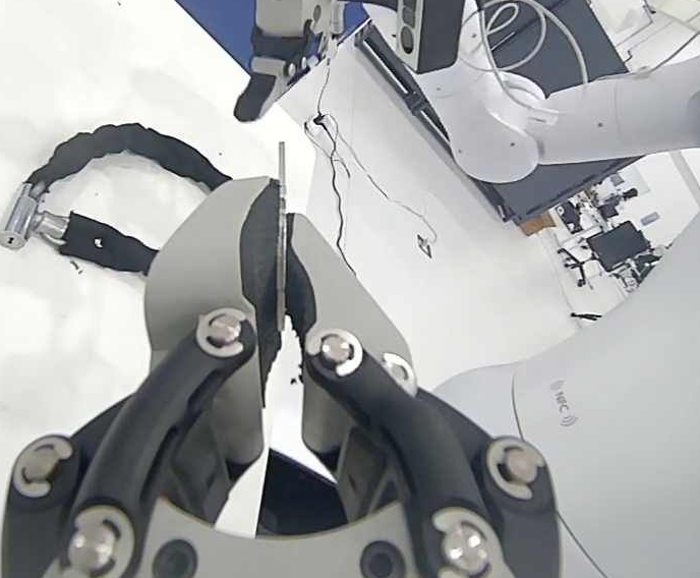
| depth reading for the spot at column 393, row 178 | 307.0 cm |
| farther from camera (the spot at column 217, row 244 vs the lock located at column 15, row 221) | The lock located at column 15, row 221 |
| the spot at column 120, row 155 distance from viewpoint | 42.5 cm |
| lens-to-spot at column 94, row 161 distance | 39.8 cm |
